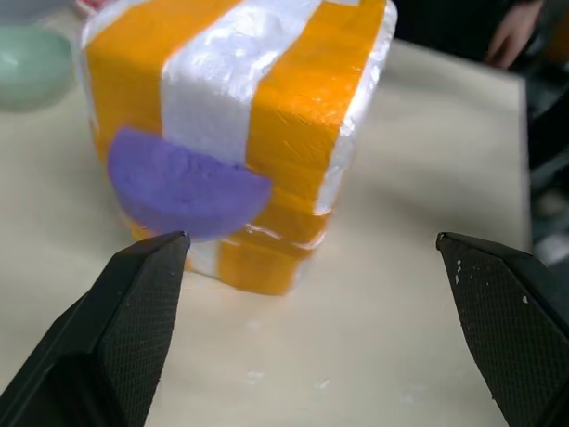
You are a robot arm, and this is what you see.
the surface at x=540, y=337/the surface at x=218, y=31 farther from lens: The surface at x=218, y=31.
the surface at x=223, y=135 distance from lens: 19.7 cm.
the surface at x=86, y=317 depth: 6.0 cm.
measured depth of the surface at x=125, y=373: 6.2 cm.
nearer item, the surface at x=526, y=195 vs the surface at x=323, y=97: The surface at x=323, y=97.
